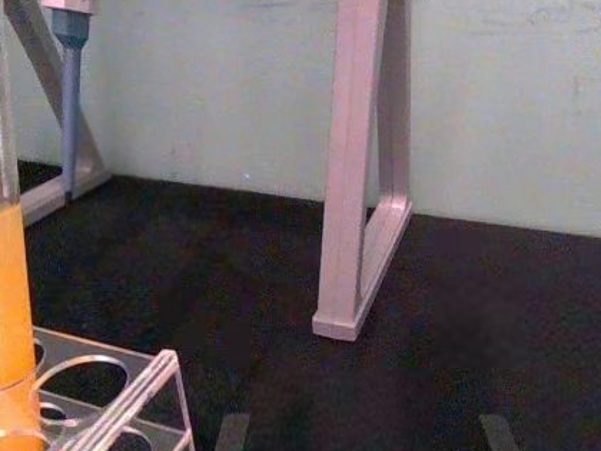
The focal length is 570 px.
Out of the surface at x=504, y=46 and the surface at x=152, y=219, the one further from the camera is the surface at x=152, y=219.
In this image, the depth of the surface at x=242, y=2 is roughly 43.4 cm.
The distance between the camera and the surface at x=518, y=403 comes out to 26.2 cm.
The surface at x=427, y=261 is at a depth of 38.2 cm.
